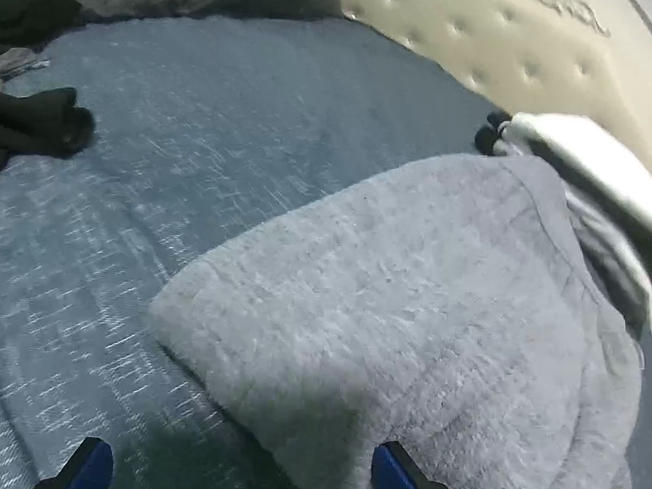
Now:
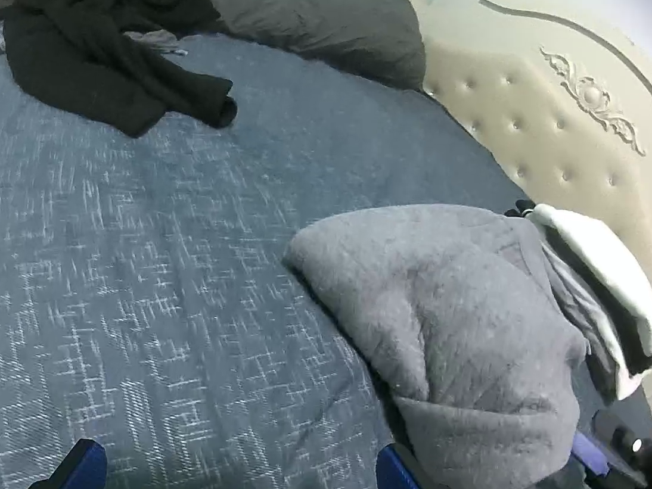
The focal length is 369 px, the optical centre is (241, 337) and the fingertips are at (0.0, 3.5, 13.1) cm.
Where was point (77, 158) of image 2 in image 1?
out of view
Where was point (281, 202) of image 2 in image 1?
[163, 246]
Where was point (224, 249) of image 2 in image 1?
[83, 379]
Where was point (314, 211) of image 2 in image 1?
[218, 237]
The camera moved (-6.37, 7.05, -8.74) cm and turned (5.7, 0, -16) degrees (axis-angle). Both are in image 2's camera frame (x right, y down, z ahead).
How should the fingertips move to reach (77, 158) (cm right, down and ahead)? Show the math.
Same point in image 1: out of view, so can't triangulate
Depth by eye: about 23.4 cm
Right of the camera: about -12.4 cm
Down from the camera: about -13.5 cm
Offset = (right, down, depth) - fingertips = (-12.4, -13.5, 23.4) - (0.0, 3.5, 13.1) = (-12.4, -17.0, 10.3) cm
Between the fingers? no
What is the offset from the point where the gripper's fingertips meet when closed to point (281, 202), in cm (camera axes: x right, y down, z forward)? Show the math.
Same point in image 1: (163, 246)
Lens distortion: small
With the camera's turn undone = (163, 246) rotated by (-5.7, 0, 16) degrees = (187, 266)
Disparity in x = 187 - 281 = -94 px
Pixels from centre = 187 - 241 = -54 px
Depth = (focal length * move right - pixels from centre * move ahead) / disparity = (369 * (-6.37) - (-54) * (-8.74)) / (-94) = (-2350.53 - 471.96) / (-94) = -2822.49 / (-94) = 30.0 cm
Right of the camera: about 3.4 cm
Down from the camera: about -11.5 cm
Offset = (right, down, depth) - fingertips = (3.4, -11.5, 30.0) - (0.0, 3.5, 13.1) = (3.4, -15.0, 16.9) cm
Between the fingers? no
